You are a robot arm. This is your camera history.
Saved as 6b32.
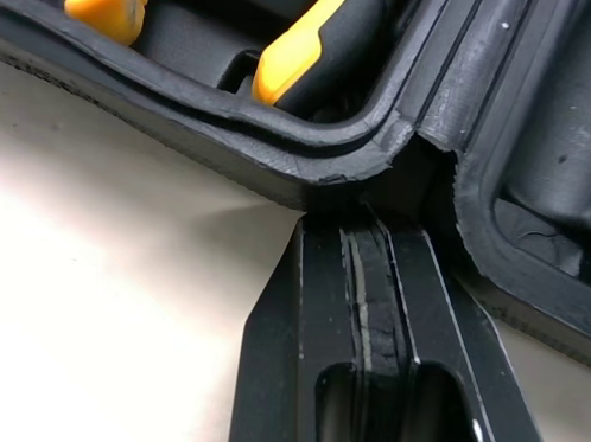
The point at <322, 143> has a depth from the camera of 2.6in.
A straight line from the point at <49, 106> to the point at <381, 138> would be 3.1in long.
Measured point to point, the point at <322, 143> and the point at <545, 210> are 2.2in apart.
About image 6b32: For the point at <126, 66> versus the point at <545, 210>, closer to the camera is the point at <126, 66>.
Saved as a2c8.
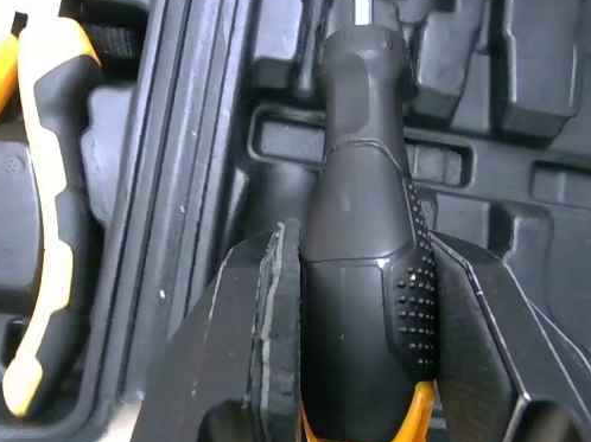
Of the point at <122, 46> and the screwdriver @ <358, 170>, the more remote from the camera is the point at <122, 46>.
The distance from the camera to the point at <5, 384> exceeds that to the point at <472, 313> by 1.6in.
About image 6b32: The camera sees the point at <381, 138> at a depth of 2.7in.
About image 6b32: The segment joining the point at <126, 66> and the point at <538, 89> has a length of 2.6in.
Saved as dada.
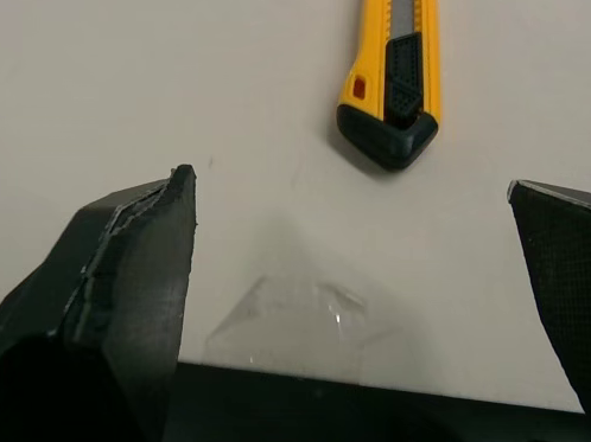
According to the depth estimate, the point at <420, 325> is 5.0in from the camera.
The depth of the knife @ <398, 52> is 6.3in.
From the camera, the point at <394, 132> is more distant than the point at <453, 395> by 1.1in.
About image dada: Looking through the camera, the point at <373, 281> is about 5.3in away.
